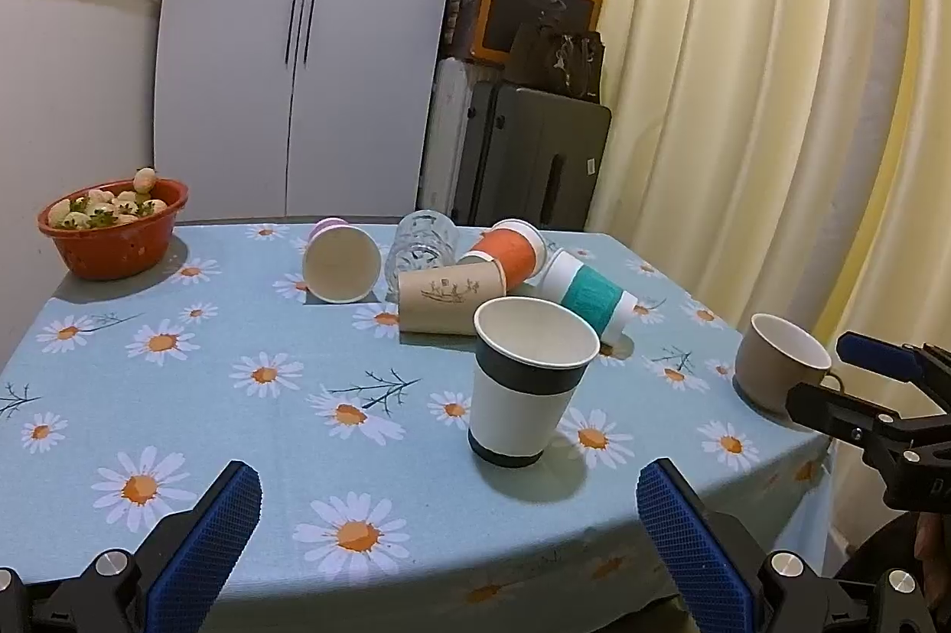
In this photo, would you say the orange bowl at <107, 251> is down or up from the cup? Return JSON.
=> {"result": "up"}
To end up at the orange bowl at <107, 251>, should the cup be nudged left or right? Return JSON.
=> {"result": "left"}
To reach the beige mug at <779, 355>, which way would the cup need to slide across the image, right or left? Return JSON.
=> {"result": "right"}
Which vertical direction in the frame gets the beige mug over to the orange bowl at <107, 251>? Return JSON.
=> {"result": "up"}
Is the cup narrower than 1 in or not? Return JSON.
=> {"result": false}
